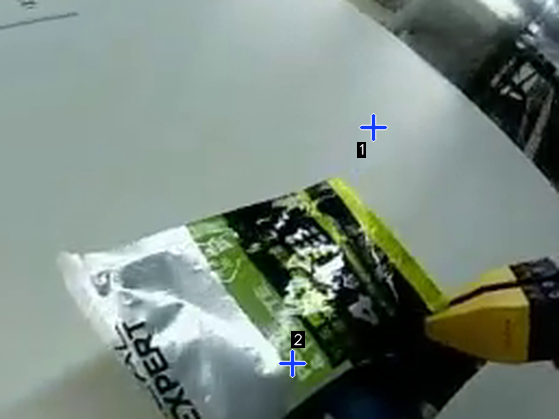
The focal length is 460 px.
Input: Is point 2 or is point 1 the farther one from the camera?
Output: point 1
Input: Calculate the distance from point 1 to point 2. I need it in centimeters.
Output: 29.2 cm
